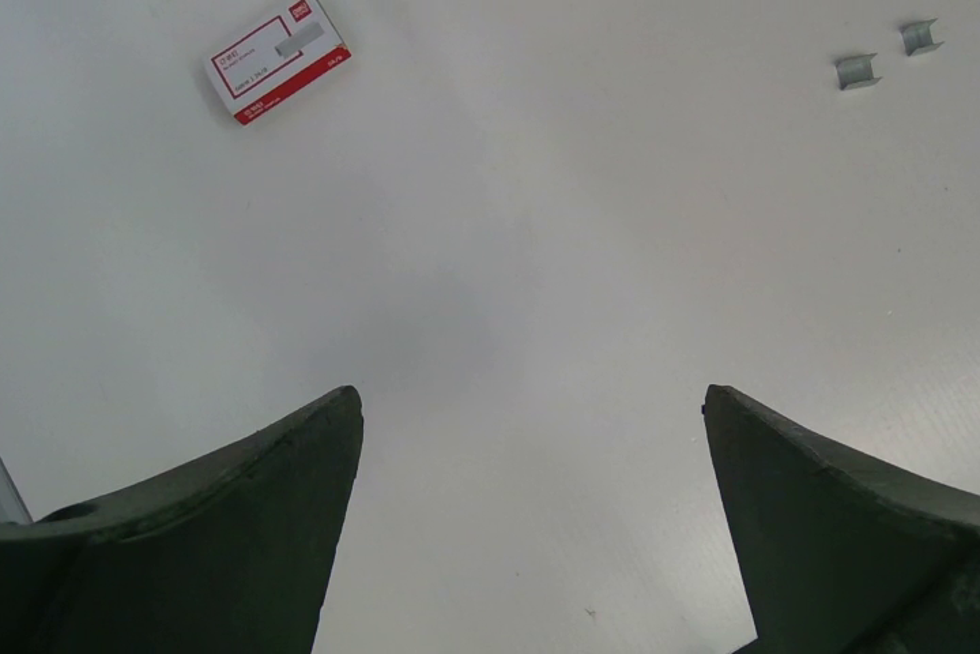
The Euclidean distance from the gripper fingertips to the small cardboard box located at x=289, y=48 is 25.4 cm.
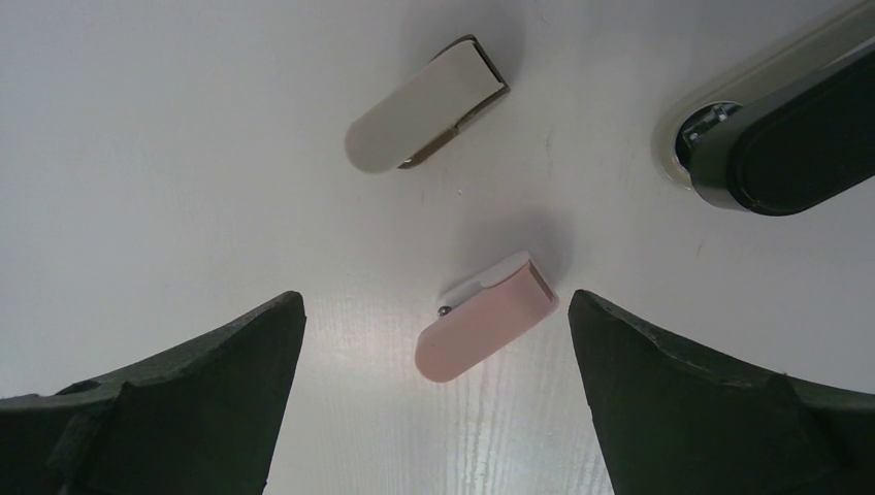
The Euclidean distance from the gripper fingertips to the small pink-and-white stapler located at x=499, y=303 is 4.7 cm.
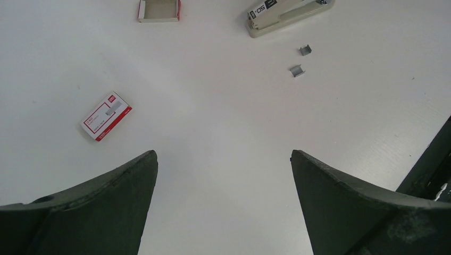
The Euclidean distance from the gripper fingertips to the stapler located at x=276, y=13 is 28.0 cm.
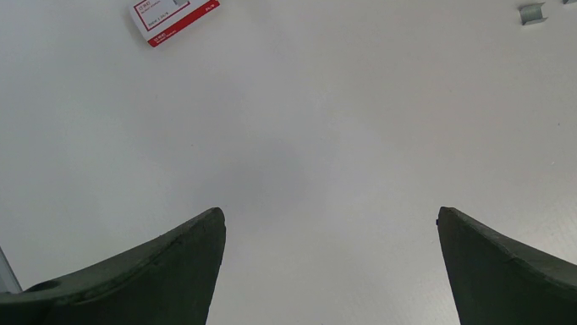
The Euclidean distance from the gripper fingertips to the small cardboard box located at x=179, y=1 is 25.5 cm.
